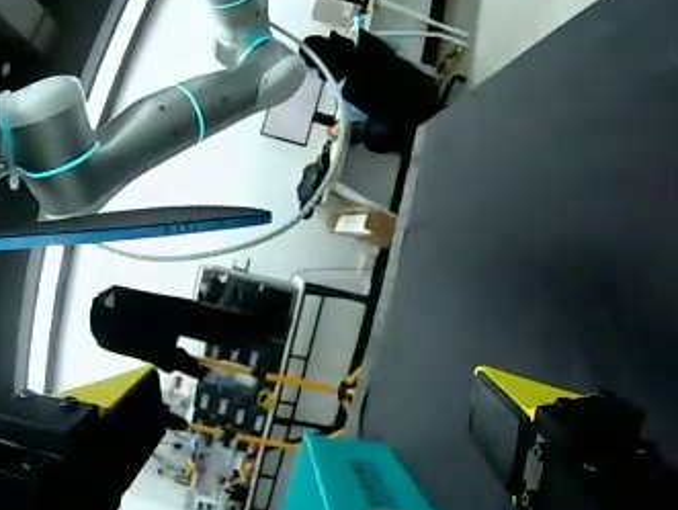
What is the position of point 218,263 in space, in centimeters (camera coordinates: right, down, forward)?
(-88.8, 7.0, 311.1)

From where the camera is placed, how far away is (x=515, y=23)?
207.5 cm

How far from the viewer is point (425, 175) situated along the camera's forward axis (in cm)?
92.1

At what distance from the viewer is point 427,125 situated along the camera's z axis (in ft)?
3.185

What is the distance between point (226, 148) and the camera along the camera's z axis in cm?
308.5

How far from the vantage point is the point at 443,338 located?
660mm

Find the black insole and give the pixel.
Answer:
[54,238]

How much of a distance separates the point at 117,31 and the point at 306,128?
1.638 metres

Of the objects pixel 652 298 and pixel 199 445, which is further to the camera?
pixel 199 445

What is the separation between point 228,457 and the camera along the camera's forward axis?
3.156 metres

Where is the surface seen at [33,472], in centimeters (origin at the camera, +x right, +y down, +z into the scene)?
(-5.0, 3.9, 5.3)

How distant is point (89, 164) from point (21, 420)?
0.440 m

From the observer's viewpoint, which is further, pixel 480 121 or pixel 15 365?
pixel 15 365

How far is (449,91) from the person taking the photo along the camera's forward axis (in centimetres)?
284.6

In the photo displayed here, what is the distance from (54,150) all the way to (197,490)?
3.576 meters

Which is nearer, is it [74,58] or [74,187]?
[74,187]

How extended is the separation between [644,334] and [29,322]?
333.9cm

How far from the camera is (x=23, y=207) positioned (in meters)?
2.512
